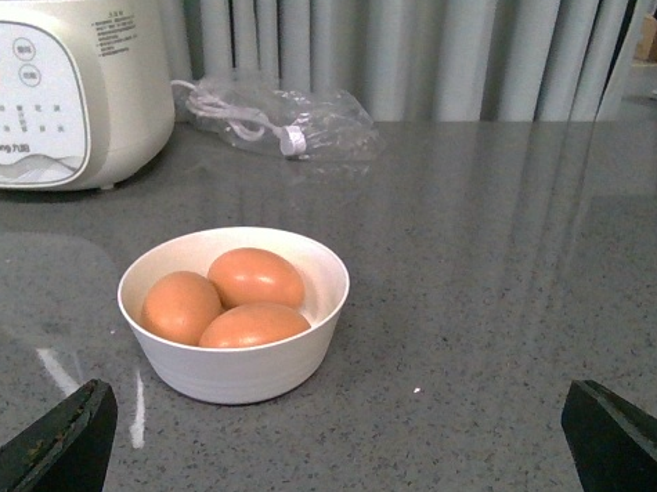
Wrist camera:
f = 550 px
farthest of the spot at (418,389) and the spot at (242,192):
The spot at (242,192).
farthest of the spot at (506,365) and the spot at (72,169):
The spot at (72,169).
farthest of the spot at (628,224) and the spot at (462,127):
The spot at (462,127).
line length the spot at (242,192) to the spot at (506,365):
29 cm.
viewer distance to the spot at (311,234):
43 cm.
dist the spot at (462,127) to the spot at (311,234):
35 cm.
